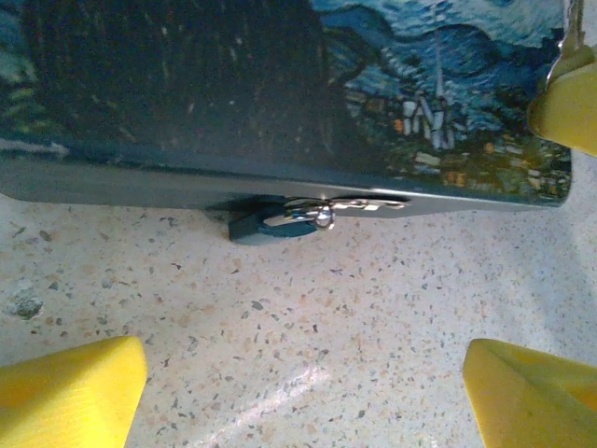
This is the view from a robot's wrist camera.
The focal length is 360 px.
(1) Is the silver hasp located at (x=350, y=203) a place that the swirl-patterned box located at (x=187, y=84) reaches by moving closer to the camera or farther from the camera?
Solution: farther
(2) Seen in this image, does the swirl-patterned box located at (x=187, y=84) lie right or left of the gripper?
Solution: left
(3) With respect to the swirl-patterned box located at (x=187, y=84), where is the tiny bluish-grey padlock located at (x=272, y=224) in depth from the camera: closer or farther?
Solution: farther
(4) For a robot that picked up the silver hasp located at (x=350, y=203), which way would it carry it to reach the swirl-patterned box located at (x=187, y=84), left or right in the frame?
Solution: left
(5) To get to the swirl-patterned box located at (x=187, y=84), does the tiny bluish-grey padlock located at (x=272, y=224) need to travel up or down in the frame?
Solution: up
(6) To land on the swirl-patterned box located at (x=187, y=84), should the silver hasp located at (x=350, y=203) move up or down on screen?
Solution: up
